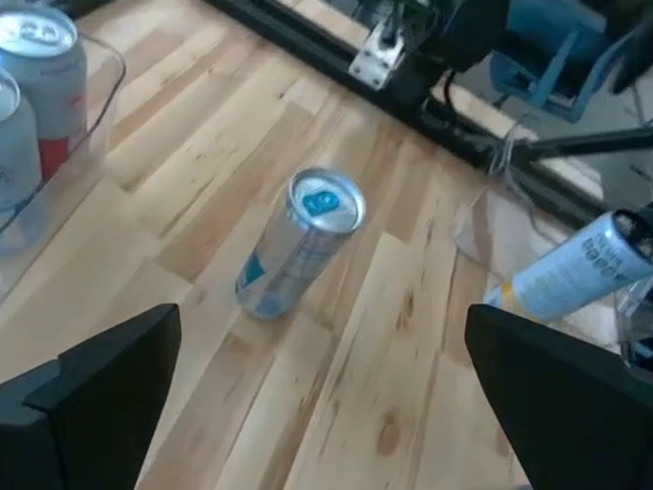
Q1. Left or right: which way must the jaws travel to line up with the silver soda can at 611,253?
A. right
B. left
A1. A

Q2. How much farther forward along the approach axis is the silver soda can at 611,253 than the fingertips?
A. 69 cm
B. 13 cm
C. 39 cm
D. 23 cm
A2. D

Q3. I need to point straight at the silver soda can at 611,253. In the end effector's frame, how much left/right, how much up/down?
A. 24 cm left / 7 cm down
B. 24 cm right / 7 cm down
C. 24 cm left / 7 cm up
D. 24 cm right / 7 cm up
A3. B

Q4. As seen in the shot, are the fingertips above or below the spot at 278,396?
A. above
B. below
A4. A

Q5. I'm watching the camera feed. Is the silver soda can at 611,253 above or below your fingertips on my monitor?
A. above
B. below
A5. A

